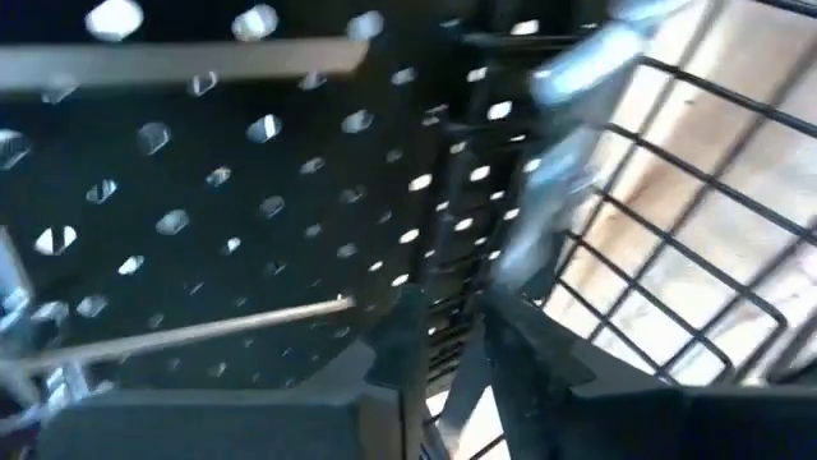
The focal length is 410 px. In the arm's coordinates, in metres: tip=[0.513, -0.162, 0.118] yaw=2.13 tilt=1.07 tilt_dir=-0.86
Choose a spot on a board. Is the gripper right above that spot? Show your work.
Board: pixel (230, 192)
Where the gripper would land: (718, 206)
Error right in the picture ≈ -0.038 m
Error up in the picture ≈ 0.026 m
Picture right, in the arm's axes = (cos(yaw), sin(yaw)) = (cos(2.13), sin(2.13)) = (-0.531, 0.848)
Picture up, in the arm's axes = (-sin(yaw), cos(yaw)) = (-0.848, -0.531)
Move = error right * picture right + error up * picture up = -0.038 * (-0.531, 0.848) + 0.026 * (-0.848, -0.531) = (-0.002, -0.046) m
Target = tip + move = (0.513, -0.162) + (-0.002, -0.046) = (0.511, -0.208) m
Length of the move = sqrt((-0.002)^2 + (-0.046)^2) = 0.046 m
Lined up (within 0.02 m)? 0.046 >= 0.02, so no
